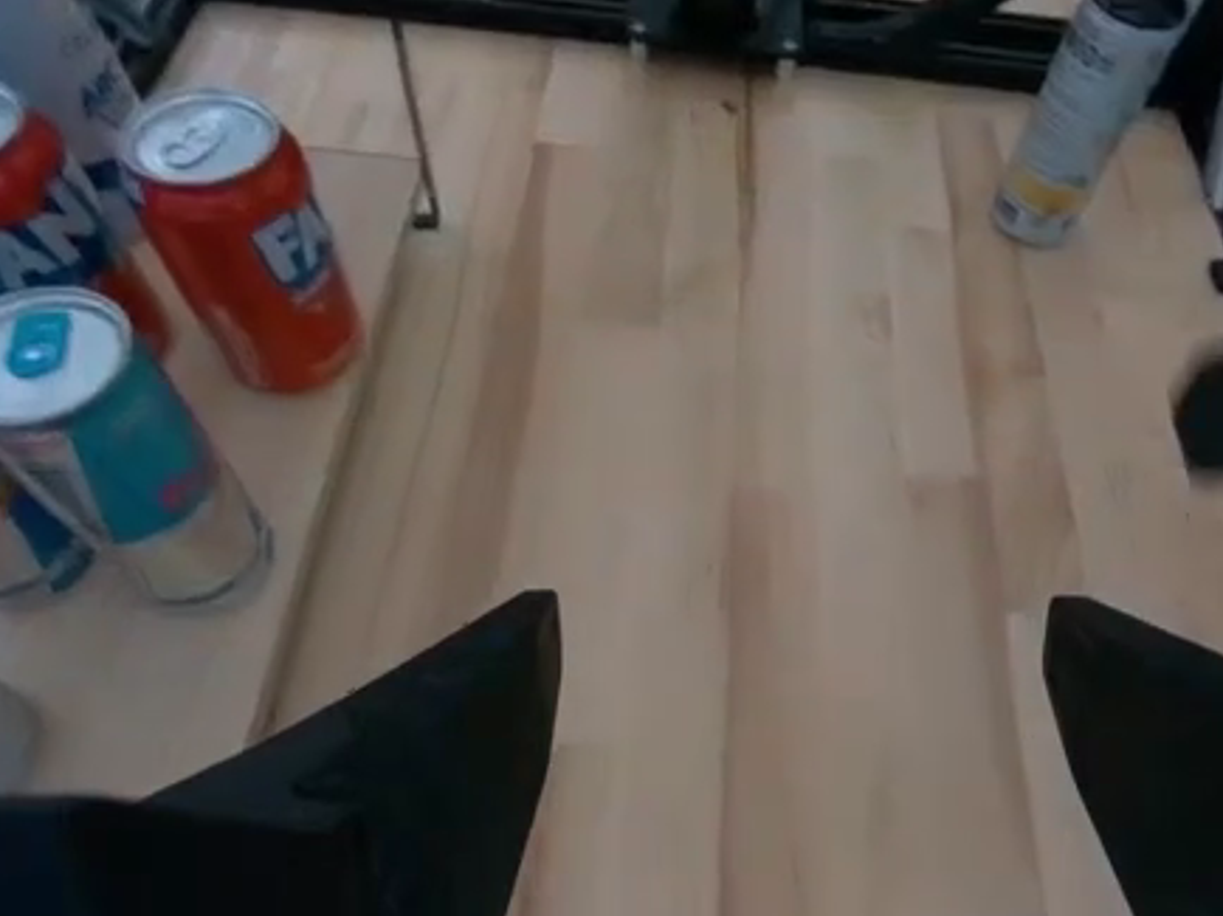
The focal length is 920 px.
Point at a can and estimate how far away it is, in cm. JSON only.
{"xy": [215, 159], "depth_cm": 34.0}
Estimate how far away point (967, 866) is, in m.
0.392
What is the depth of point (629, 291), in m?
0.544
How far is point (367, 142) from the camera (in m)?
0.587
